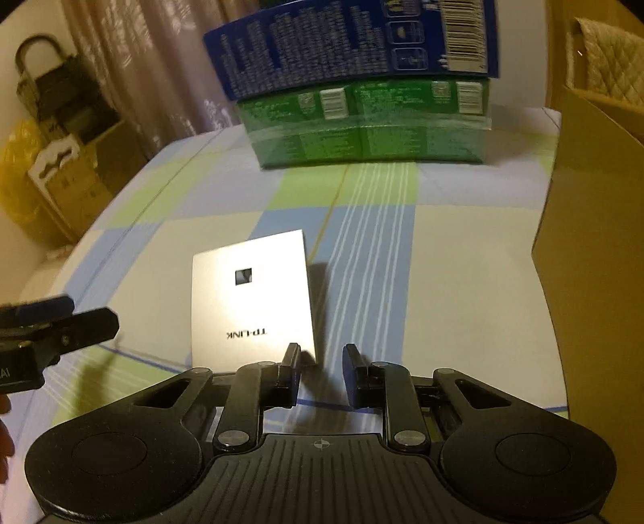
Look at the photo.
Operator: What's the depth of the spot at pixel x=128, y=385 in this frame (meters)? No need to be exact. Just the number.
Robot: 0.19
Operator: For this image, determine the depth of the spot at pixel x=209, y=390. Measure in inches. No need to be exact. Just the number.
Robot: 3
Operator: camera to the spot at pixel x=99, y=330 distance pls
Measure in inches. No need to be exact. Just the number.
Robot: 5
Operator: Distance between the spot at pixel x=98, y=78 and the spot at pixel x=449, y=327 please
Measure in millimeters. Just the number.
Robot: 2079
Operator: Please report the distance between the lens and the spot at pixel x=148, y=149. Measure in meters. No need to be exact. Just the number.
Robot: 1.48
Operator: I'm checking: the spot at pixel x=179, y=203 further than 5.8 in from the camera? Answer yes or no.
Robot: yes
